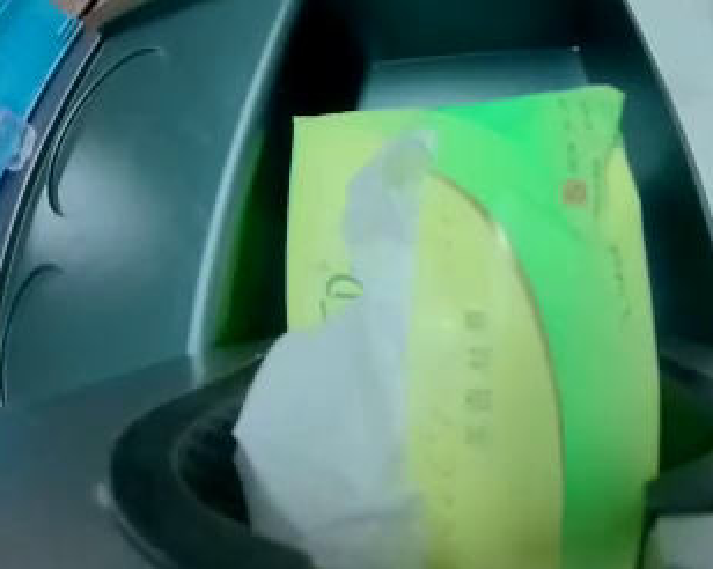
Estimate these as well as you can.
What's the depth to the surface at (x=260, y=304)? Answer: 11.2 centimetres, roughly.
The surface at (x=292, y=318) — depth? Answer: Roughly 9.5 centimetres from the viewpoint.
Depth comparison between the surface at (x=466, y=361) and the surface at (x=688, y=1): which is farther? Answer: I think the surface at (x=688, y=1).
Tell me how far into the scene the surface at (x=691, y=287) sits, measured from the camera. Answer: Maybe 6.7 centimetres.
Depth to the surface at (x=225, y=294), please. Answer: That's 9.9 centimetres.
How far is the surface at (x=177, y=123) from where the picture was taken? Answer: About 11.5 centimetres from the camera.
